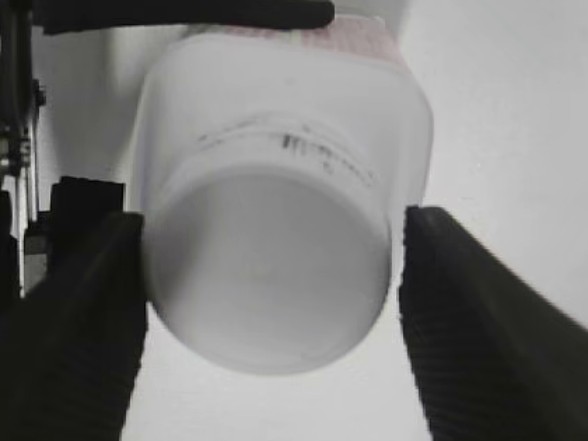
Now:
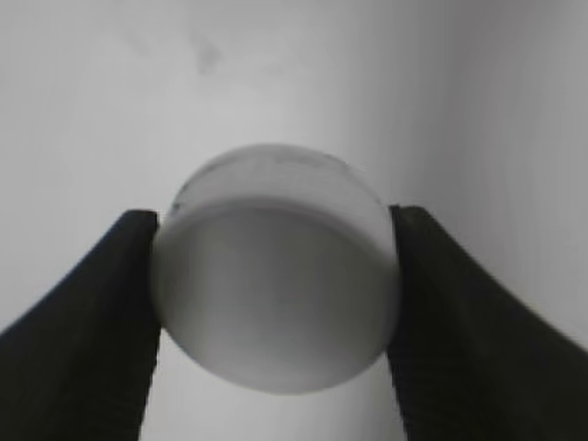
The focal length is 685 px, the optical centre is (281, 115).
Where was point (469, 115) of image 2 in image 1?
out of view
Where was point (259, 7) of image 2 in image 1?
out of view
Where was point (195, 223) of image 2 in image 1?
moved
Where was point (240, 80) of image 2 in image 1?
out of view
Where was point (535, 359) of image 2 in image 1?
on the gripper
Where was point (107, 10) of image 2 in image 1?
out of view
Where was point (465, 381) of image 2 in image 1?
on the gripper
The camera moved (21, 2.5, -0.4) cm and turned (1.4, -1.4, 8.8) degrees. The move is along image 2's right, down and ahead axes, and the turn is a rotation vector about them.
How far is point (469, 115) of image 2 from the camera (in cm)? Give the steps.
In image 1: out of view, so can't triangulate
Estimated depth ≈ 23.0 cm
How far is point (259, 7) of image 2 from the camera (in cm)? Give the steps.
In image 1: out of view, so can't triangulate
Estimated depth ≈ 22.1 cm
